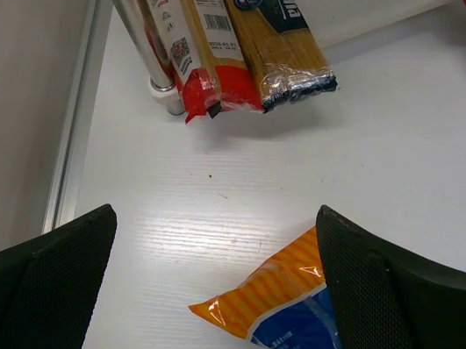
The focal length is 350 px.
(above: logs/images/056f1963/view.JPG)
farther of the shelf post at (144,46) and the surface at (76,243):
the shelf post at (144,46)
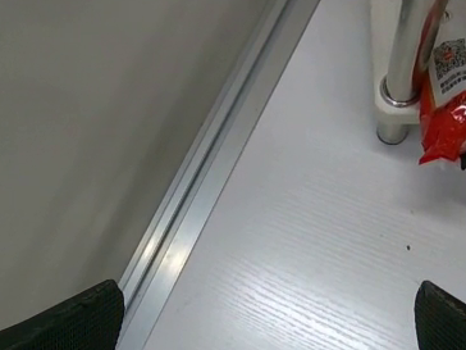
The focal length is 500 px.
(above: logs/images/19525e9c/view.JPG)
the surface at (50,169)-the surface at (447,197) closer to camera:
the surface at (447,197)
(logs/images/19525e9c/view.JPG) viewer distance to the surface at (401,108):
34.6 cm
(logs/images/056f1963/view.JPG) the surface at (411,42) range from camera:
43.8 cm
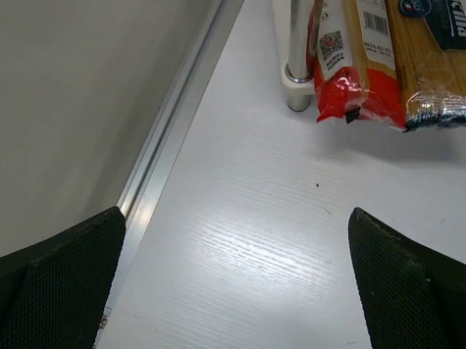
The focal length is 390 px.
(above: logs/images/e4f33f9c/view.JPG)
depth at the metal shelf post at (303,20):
29.2 cm
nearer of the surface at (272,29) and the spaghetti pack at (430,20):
the spaghetti pack at (430,20)
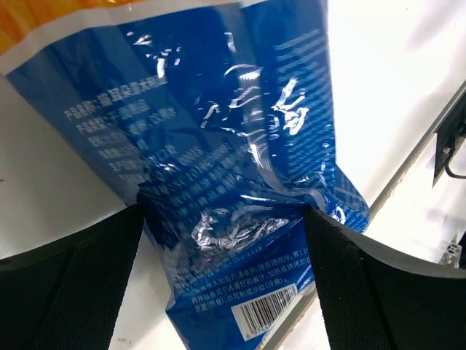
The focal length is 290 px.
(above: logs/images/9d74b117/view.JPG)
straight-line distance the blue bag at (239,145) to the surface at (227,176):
1.4 cm
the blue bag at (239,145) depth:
12.1 cm
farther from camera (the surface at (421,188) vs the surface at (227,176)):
the surface at (421,188)
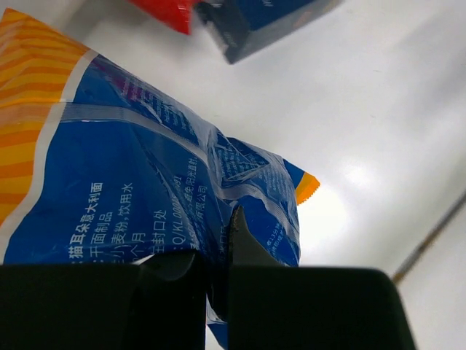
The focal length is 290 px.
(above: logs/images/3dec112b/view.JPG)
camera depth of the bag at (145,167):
11.1 cm
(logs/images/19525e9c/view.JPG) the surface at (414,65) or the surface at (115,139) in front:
the surface at (414,65)
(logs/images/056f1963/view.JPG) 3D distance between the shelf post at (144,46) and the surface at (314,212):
24.5 cm
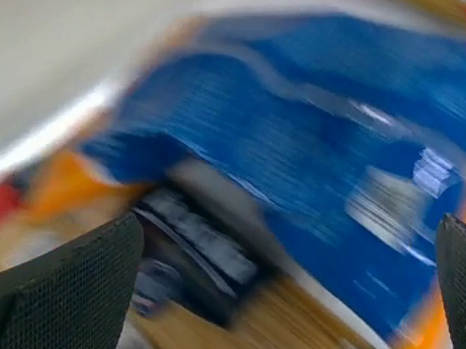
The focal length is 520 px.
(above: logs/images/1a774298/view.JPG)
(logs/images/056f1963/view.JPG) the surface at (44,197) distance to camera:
42.4 cm
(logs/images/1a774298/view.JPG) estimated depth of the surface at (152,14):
52.0 cm
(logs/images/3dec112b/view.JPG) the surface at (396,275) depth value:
39.9 cm
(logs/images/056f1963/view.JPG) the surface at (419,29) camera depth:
44.2 cm
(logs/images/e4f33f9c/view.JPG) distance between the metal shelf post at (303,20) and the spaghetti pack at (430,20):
13.3 cm
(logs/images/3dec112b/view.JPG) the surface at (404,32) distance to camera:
45.3 cm
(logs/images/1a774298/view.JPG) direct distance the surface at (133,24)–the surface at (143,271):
31.3 cm
